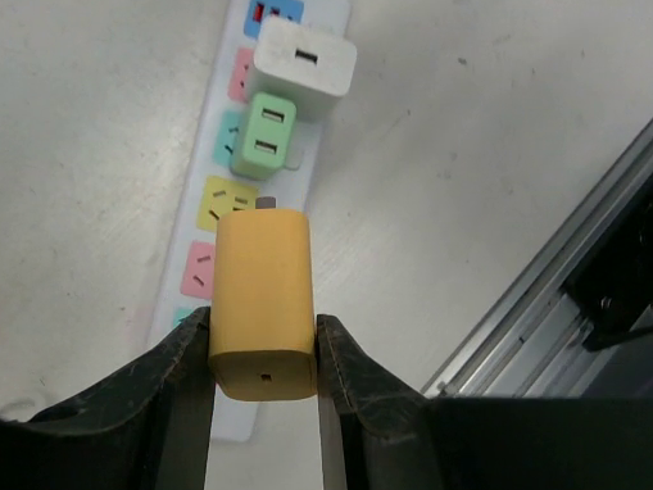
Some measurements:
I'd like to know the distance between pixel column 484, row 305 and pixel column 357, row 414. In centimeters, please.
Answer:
35.0 cm
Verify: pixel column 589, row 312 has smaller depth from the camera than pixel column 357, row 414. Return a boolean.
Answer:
false
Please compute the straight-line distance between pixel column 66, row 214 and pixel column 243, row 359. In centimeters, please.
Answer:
24.3 cm
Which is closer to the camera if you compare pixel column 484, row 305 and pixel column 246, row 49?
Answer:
pixel column 246, row 49
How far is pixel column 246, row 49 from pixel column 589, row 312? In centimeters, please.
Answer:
33.7 cm
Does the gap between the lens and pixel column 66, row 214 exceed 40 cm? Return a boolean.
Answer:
false
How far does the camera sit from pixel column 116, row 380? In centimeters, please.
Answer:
8.9 cm
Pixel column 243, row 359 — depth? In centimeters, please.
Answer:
12.1 cm
